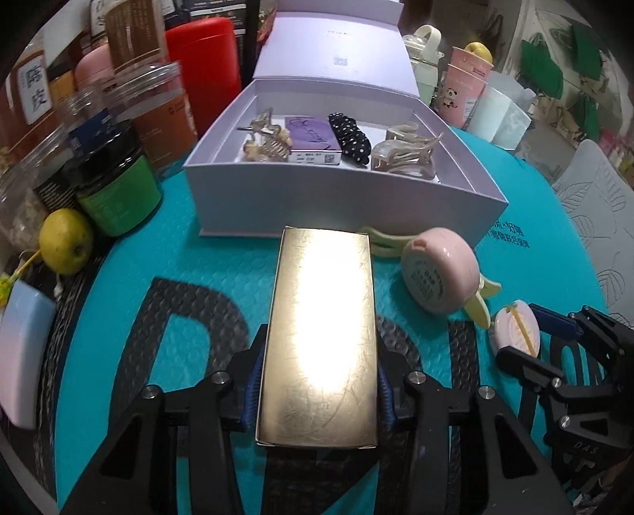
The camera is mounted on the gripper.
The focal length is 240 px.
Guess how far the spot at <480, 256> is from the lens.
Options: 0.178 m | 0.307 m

0.178 m

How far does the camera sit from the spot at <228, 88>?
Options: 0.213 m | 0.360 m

0.213 m

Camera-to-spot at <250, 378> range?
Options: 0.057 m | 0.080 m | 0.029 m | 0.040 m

0.080 m

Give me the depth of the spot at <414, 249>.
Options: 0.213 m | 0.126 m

0.126 m

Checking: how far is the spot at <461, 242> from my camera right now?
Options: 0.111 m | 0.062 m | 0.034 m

0.111 m

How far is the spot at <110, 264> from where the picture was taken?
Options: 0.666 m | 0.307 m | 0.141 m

0.141 m

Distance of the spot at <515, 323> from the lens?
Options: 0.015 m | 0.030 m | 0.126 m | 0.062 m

0.126 m

